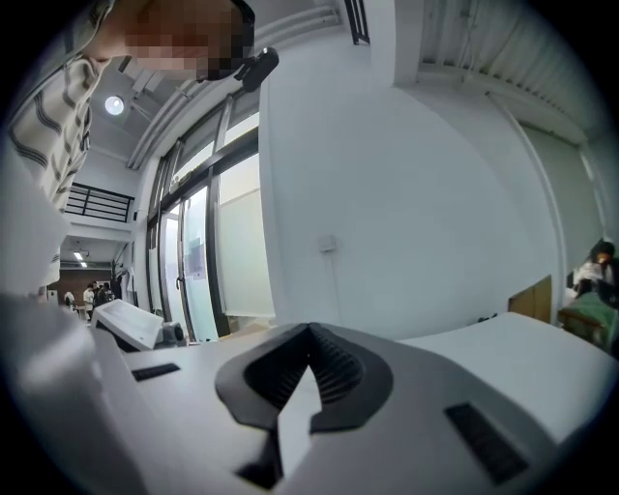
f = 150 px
- pixel (176, 236) camera depth (metres): 1.74
- measured depth of pixel (412, 158) (metres): 0.64
- pixel (221, 308) distance from pixel (357, 125) (metres): 1.99
